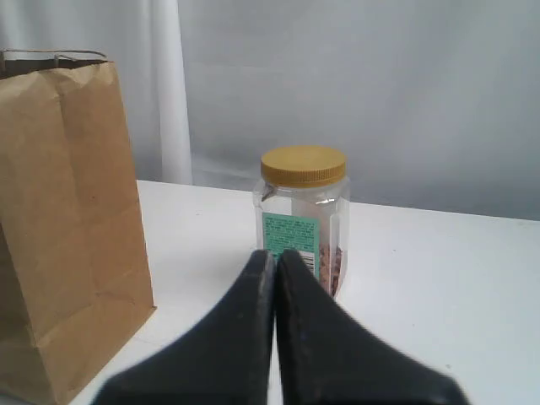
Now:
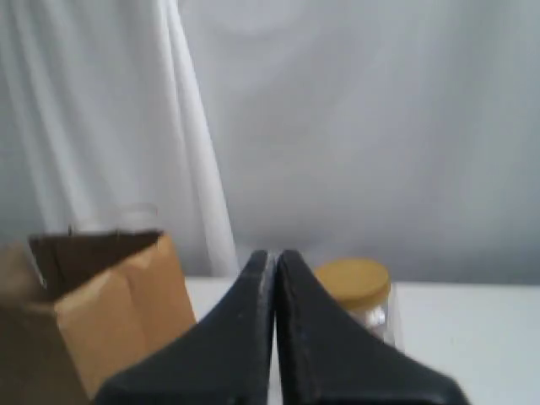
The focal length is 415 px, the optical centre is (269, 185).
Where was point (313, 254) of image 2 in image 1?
hidden
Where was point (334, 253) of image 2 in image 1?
hidden
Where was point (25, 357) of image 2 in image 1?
out of view
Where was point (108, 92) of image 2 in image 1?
out of view
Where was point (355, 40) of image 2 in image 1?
out of view
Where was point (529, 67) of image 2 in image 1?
out of view
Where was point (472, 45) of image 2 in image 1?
out of view
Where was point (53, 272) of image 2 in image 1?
out of view
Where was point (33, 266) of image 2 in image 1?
out of view
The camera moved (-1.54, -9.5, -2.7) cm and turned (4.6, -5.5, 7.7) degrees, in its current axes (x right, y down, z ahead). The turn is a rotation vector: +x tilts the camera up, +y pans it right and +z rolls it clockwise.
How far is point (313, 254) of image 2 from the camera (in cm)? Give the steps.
Same point in image 1: hidden, so can't triangulate
Depth by eye ≈ 78.9 cm
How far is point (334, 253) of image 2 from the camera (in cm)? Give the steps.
Same point in image 1: hidden, so can't triangulate
Depth by eye ≈ 77.7 cm
